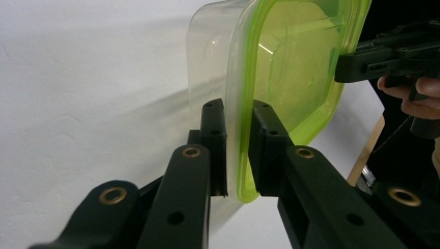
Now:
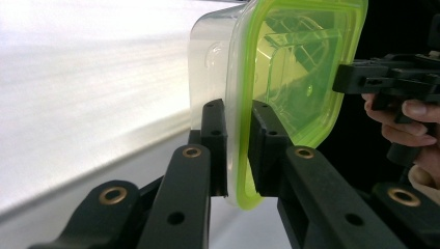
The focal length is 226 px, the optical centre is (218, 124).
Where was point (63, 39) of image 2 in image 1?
out of view
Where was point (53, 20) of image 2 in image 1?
out of view
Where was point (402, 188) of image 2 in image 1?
on the gripper
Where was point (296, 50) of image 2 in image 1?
moved
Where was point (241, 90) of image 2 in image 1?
moved
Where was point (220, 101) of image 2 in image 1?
moved
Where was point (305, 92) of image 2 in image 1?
moved
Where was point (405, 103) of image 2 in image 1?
moved
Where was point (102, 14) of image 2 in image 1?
out of view
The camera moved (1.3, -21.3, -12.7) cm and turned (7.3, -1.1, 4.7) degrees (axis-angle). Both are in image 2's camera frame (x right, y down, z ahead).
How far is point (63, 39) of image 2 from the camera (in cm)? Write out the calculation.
In image 1: out of view, so can't triangulate
Depth ≈ 28.6 cm
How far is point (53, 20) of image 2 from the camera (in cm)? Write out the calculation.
In image 1: out of view, so can't triangulate
Depth ≈ 26.8 cm
